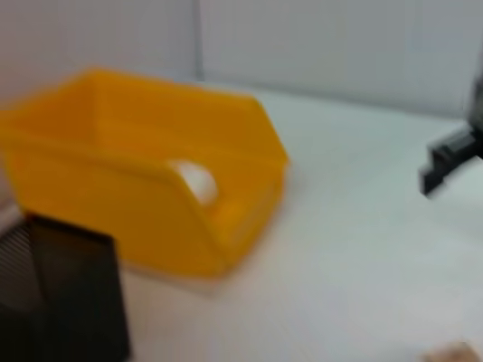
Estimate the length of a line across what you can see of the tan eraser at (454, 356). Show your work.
Actual size: about 4.1 cm
Opposite edges: (421, 356), (479, 356)
Size in the image = 479 - 421 = 58 px
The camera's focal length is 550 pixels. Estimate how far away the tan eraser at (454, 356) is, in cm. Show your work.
Depth = focal length * actual size / size in the image = 550 * 4.1 / 58 = 38.9 cm
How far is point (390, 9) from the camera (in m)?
0.713
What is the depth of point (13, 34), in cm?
50.4
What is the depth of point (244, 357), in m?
0.394
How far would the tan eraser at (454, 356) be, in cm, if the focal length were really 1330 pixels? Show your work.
Depth = focal length * actual size / size in the image = 1330 * 4.1 / 58 = 94.0 cm
